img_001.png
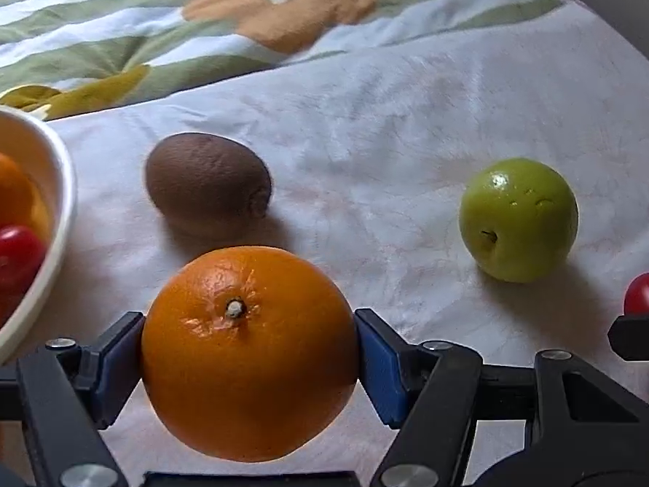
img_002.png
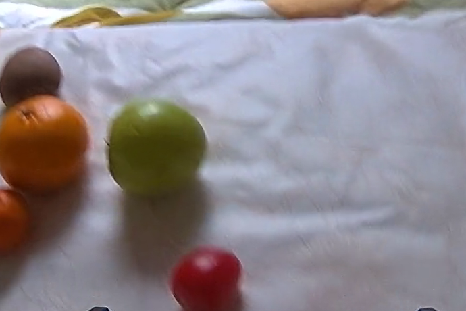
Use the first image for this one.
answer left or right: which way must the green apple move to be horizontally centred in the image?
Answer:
left
